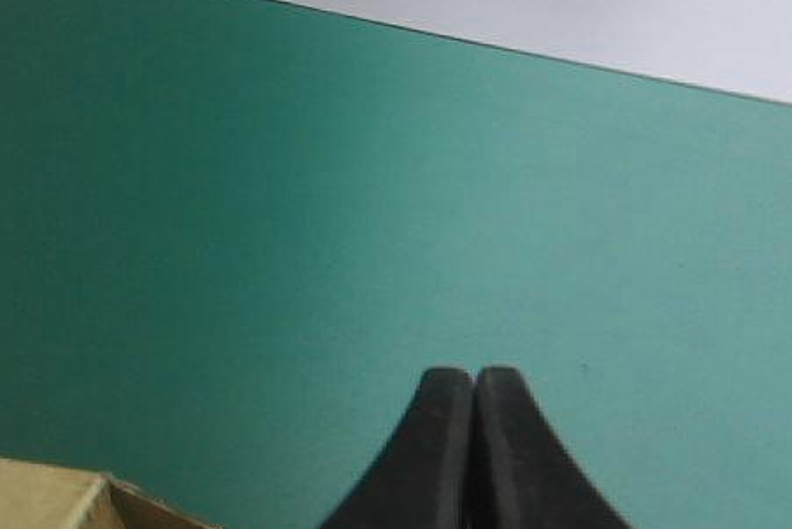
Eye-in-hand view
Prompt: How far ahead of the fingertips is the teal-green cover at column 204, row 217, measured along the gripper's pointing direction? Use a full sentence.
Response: The teal-green cover at column 204, row 217 lies ahead of the gripper tips, along the gripper axis, by 367 mm.

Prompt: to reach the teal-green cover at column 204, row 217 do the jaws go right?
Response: Nope

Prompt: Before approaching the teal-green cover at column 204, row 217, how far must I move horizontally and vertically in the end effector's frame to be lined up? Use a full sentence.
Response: In gripper coordinates, pointing the fingers straight at the teal-green cover at column 204, row 217 calls for a shift of 152 mm left and 114 mm down.

